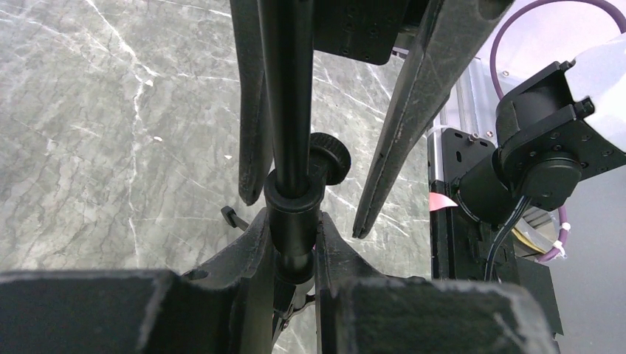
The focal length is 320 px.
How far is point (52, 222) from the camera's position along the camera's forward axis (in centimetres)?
23.9

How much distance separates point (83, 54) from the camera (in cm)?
33.0

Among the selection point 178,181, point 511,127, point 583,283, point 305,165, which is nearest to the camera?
point 305,165

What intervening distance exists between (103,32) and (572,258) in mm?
575

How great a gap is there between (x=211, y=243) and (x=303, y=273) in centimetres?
15.2

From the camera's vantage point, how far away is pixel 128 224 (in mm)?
252

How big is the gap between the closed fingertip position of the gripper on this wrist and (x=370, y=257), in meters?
0.160

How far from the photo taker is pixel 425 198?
34.0cm

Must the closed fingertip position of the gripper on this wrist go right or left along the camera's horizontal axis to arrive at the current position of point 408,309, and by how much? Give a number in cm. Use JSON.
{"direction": "right", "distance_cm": 1.6}

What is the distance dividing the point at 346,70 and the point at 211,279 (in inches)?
15.62

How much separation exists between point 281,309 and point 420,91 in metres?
0.091

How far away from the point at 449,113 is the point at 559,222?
18.1 cm

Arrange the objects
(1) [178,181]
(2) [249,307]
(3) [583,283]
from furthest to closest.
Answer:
1. (3) [583,283]
2. (1) [178,181]
3. (2) [249,307]

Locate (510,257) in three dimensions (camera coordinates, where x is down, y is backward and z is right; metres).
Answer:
(0.078, -0.314, 0.197)

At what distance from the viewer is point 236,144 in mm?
318

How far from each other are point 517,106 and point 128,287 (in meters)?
0.297

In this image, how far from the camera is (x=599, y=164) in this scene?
0.226 m

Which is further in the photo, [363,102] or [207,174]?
[363,102]

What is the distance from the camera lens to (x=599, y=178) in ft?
1.420

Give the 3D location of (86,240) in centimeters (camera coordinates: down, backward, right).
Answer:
(4.7, -23.8, -17.0)

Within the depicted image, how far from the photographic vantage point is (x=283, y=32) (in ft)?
0.187

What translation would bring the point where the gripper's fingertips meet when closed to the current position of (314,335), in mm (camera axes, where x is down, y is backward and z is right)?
(102, -93, 8)

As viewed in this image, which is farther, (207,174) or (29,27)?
(29,27)

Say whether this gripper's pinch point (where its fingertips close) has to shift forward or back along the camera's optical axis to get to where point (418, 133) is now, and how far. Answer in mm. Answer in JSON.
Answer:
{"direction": "back", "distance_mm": 52}

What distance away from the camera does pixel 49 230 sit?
0.236 m

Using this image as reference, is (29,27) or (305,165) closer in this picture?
(305,165)

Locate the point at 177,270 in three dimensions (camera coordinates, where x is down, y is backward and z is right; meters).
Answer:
(0.070, -0.243, -0.103)
